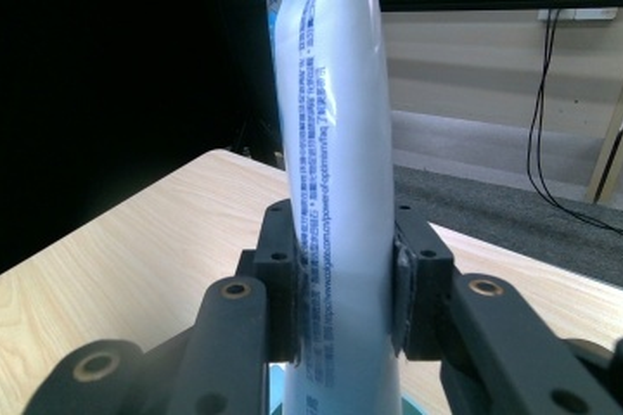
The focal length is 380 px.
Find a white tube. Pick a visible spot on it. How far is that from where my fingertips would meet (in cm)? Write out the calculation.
Where the fingertips would meet: pixel (333, 228), depth ≈ 11.2 cm
White tube: pixel (327, 42), depth ≈ 7.8 cm
Ahead = object depth − fingertip depth = 7.8 − 11.2 = -3.4 cm
Right of the fingertips ≈ -0.4 cm
Down from the fingertips ≈ -4.1 cm
Distance = √(ahead² + right² + down²) = √((-3.4)² + (-0.4)² + (-4.1)²) = 5.3 cm
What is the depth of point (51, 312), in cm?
39.9
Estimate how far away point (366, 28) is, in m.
0.080
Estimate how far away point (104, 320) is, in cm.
37.4
